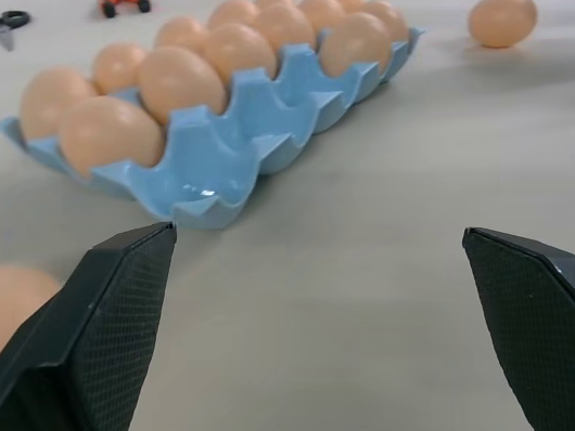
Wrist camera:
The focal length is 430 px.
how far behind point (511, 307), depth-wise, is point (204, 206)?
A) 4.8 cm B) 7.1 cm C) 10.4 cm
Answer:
B)
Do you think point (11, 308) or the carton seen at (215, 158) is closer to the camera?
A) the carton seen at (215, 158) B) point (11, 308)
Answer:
B)
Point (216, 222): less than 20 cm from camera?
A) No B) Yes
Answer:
B)
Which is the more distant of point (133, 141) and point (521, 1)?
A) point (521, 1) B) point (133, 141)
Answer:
A)
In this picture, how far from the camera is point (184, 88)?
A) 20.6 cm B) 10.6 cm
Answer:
A)
